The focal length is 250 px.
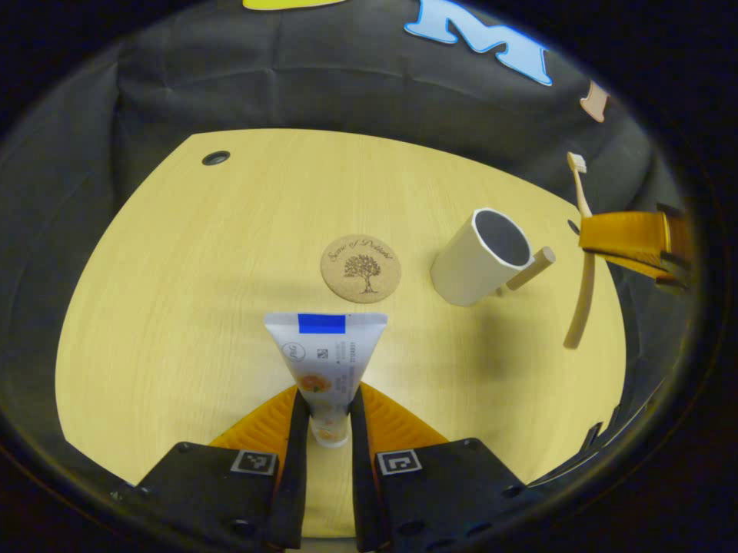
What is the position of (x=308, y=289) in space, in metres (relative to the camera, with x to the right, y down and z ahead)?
(-0.067, 0.016, 0.270)

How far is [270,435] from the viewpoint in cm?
7.4

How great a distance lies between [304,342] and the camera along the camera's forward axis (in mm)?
78

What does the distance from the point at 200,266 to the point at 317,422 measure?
0.241m

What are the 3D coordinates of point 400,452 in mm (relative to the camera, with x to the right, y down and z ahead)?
(15, 69, 64)

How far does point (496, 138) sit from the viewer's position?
17.71 inches

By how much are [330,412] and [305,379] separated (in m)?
0.038

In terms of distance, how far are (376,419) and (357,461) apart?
32 mm

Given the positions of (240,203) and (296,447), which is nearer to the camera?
(296,447)

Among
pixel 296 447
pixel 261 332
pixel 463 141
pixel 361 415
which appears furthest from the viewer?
pixel 463 141

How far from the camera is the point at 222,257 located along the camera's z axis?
0.258m

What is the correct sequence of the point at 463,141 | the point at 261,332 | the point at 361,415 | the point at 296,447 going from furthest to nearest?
the point at 463,141
the point at 261,332
the point at 361,415
the point at 296,447

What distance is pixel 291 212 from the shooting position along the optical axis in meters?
0.316

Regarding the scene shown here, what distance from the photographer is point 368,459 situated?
0.213 feet

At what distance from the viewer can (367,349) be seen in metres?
0.085

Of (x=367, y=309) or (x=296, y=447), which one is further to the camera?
(x=367, y=309)

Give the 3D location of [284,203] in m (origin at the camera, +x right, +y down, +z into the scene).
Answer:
(-0.117, -0.120, 0.320)

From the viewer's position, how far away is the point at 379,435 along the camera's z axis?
0.082 m

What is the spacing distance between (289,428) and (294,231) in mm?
271

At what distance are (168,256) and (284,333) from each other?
0.910 ft

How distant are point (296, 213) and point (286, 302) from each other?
5.74 inches

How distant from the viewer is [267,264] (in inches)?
10.72

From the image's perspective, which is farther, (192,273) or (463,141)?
(463,141)
